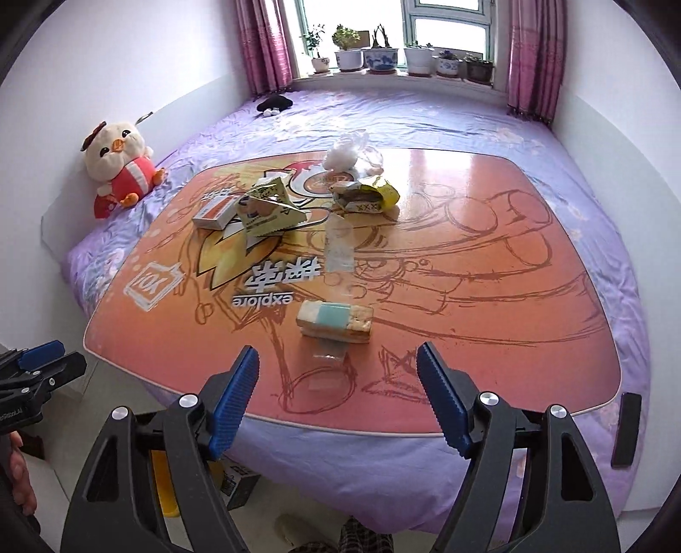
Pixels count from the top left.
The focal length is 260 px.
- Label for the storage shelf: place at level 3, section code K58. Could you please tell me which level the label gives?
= The label gives level 3.
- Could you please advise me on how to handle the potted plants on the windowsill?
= Hold each one by its pot and keep it upright so the soil doesn't spill.
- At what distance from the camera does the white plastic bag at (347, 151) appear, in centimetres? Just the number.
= 30.1
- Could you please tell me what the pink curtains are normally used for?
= Covering the window
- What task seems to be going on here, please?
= A two-jawed gripper seems to be about to pick up an item from the orange board.
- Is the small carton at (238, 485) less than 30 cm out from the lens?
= No.
